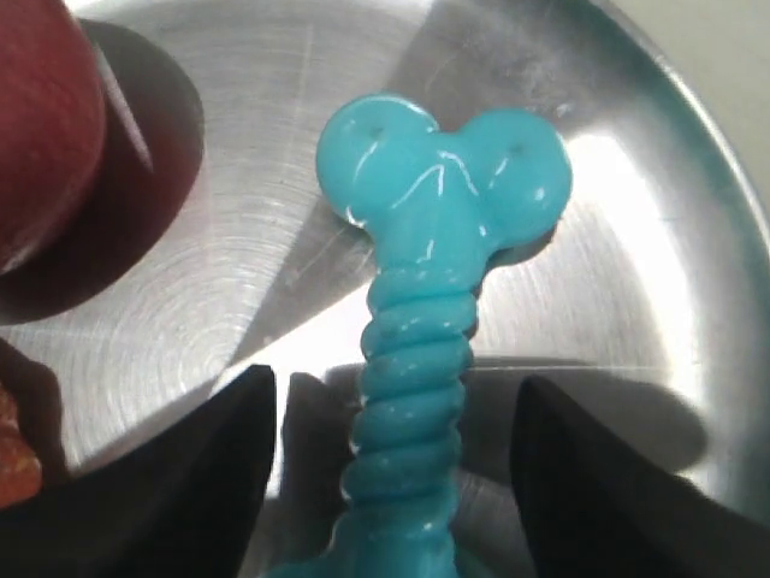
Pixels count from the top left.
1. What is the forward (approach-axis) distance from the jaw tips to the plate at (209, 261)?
Approx. 1.7 inches.
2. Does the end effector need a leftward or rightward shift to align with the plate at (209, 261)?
Left.
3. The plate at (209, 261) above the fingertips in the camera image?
Yes.
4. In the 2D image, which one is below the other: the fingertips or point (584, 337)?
The fingertips.
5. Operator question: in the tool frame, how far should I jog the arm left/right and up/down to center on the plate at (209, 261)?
Left by 1.8 inches and up by 0.8 inches.
